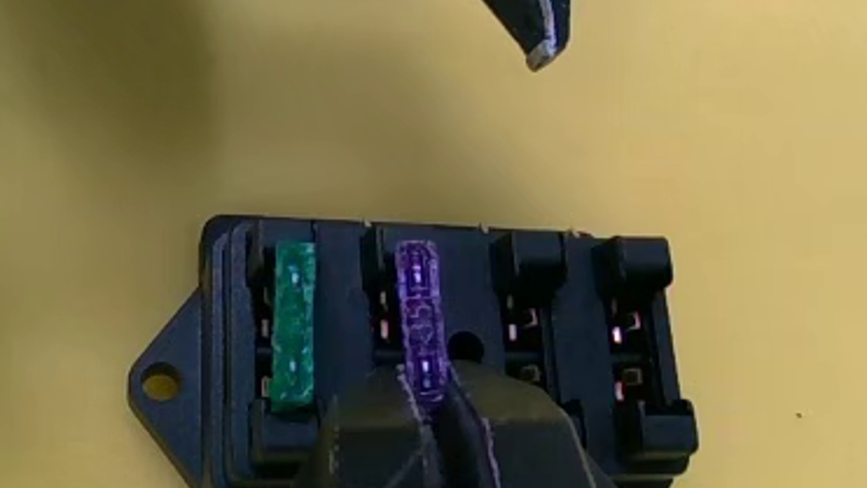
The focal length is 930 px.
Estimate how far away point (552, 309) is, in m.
0.127
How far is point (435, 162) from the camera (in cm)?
15.5
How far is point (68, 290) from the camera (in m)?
0.133
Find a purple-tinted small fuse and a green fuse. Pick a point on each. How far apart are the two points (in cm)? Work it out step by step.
Purple-tinted small fuse: pixel (426, 358), depth ≈ 10.1 cm
Green fuse: pixel (290, 384), depth ≈ 11.2 cm
Difference across the image ≈ 1.6 cm
Depth difference = 11.2 - 10.1 = 1.1 cm
Distance = √(difference across the image² + depth difference²) = √(1.6² + 1.1²) = 1.9 cm
